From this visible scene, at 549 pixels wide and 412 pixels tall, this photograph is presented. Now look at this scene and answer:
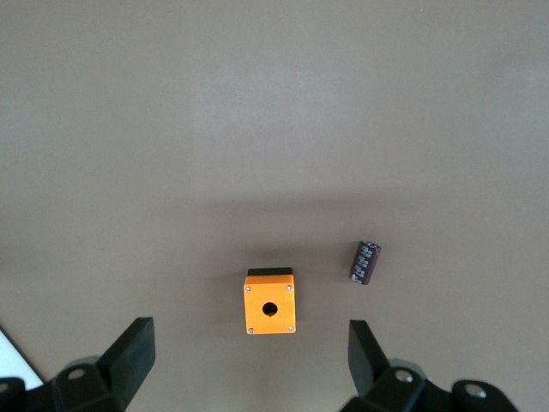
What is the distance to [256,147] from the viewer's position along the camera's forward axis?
0.493 metres

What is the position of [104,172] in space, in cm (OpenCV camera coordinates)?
(-26.3, -5.3, 50.4)

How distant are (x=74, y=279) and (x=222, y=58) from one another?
421 mm

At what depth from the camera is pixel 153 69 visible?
0.474 meters

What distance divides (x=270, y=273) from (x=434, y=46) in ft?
1.323

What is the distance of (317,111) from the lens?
48.2cm

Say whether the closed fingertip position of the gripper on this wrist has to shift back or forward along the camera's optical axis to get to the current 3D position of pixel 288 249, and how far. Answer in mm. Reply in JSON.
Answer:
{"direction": "forward", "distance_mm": 360}

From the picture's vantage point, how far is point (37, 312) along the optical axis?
0.551 metres

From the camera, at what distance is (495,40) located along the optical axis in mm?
460

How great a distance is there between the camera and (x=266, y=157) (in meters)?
0.496

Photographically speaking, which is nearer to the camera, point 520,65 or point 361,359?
point 361,359

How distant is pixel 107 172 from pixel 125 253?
13.0 cm

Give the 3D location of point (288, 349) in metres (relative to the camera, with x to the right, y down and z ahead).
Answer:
(0.020, 0.240, 0.559)

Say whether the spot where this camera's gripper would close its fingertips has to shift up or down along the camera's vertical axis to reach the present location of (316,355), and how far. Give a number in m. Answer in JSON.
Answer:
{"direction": "down", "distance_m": 0.192}

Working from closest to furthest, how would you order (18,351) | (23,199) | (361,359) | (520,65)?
(361,359), (520,65), (23,199), (18,351)

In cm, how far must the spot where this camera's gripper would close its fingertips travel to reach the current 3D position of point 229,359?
45.2

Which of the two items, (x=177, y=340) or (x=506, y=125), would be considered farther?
(x=177, y=340)

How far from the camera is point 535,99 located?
47.5cm

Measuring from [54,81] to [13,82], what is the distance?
0.198 ft

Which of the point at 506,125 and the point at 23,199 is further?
the point at 23,199

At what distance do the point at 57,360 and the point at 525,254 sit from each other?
0.797 metres

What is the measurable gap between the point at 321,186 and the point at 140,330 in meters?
0.397

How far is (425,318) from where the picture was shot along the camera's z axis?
0.544m

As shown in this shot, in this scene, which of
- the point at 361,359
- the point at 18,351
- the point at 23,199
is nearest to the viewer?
the point at 361,359

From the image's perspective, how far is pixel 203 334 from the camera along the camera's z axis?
0.555m

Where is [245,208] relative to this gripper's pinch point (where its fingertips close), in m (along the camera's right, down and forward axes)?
(-0.037, -0.059, 0.348)

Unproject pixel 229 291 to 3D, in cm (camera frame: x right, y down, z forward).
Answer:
(-7.7, 13.6, 53.9)
